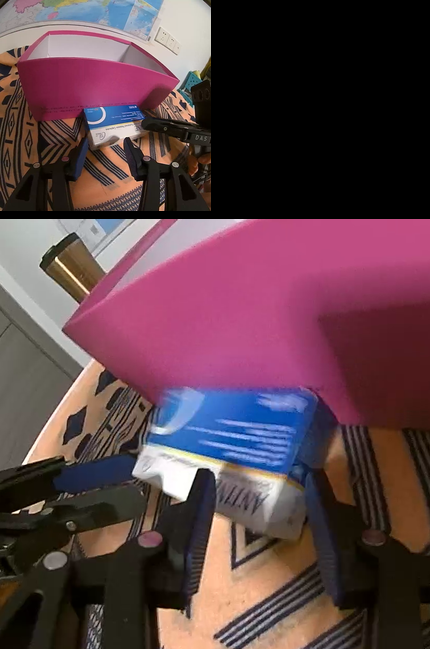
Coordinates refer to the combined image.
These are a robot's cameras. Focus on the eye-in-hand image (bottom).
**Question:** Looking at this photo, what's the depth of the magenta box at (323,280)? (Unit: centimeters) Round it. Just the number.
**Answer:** 7

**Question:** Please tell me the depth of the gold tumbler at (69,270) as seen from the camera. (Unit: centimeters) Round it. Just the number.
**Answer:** 42

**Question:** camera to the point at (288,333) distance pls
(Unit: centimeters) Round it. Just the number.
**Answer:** 10

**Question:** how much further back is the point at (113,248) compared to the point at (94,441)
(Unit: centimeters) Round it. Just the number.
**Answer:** 26

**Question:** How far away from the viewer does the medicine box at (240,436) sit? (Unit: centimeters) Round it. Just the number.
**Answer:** 15

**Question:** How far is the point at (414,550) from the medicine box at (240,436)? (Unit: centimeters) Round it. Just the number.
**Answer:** 9

